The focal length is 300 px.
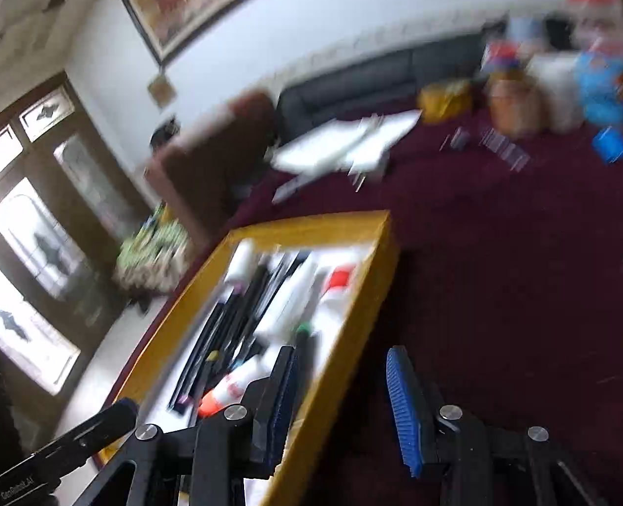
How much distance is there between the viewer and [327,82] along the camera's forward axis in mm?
1440

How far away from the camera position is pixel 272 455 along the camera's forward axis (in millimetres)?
64

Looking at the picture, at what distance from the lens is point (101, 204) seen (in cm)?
244.0

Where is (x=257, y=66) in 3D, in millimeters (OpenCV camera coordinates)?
(-374, -1220, 1687)

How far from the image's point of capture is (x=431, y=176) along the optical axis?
0.354 m

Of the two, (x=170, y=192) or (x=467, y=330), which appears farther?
(x=170, y=192)

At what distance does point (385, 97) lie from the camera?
1.336 meters

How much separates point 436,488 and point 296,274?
213 mm

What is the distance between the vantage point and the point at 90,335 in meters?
2.219

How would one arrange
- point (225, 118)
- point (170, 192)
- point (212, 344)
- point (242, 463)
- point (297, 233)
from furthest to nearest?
point (225, 118) → point (170, 192) → point (297, 233) → point (212, 344) → point (242, 463)

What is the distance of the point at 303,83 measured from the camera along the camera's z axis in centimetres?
153.8

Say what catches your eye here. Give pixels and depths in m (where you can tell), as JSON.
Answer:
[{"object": "yellow-rimmed tray", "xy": [366, 286], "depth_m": 0.217}, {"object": "jars", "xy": [583, 84]}]

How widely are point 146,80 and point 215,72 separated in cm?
76.1

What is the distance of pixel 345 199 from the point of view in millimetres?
404

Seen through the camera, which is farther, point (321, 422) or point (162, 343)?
point (162, 343)

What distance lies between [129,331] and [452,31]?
3.011m

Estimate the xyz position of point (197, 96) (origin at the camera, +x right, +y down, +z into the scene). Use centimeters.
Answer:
(-88.2, -119.6, 196.8)

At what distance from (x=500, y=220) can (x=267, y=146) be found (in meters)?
1.642
